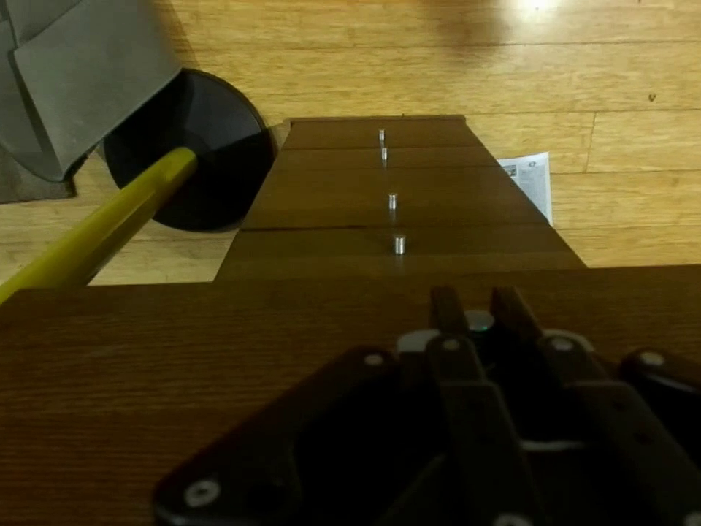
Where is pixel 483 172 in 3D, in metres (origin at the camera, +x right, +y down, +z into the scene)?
(0.194, -0.132, 0.775)

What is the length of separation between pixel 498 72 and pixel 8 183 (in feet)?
3.565

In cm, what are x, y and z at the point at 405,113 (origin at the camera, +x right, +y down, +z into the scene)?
(11.9, -32.1, 114.5)

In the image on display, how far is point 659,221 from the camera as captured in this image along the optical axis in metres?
1.253

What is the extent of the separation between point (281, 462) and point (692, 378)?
86mm

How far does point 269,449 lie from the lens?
0.303 feet

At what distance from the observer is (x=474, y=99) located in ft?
3.715

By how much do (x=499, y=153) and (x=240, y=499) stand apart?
1.187 meters

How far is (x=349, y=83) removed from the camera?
1.119 meters

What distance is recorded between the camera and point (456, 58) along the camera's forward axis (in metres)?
1.096

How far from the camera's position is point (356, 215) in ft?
2.076

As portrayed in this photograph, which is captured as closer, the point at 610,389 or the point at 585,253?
the point at 610,389

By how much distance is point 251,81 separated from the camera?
1.120 metres

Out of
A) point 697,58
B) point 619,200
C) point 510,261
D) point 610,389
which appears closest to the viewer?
point 610,389

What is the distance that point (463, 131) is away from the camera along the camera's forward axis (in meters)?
1.008

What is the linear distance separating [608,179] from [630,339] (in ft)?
3.773

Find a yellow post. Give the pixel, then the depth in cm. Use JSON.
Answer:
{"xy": [115, 218], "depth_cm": 80.2}

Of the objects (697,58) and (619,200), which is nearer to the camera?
(697,58)
